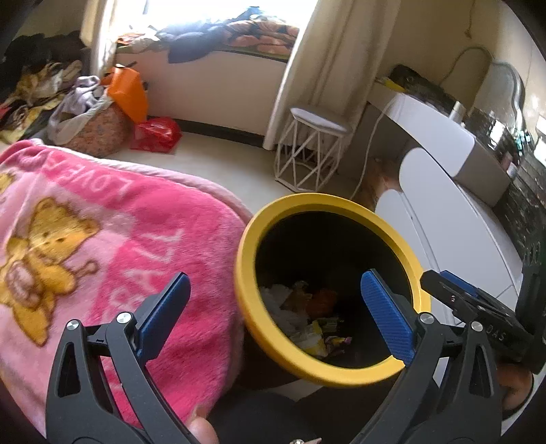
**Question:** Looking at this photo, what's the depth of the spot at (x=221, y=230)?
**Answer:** 10.7 inches

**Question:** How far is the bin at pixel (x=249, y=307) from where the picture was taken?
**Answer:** 6.6 inches

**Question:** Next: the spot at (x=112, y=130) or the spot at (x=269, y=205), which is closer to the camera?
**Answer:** the spot at (x=269, y=205)

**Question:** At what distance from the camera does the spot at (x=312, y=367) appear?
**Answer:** 5.5 inches

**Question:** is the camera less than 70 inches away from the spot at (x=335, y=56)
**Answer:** yes

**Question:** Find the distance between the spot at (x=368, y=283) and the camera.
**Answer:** 3.8 inches

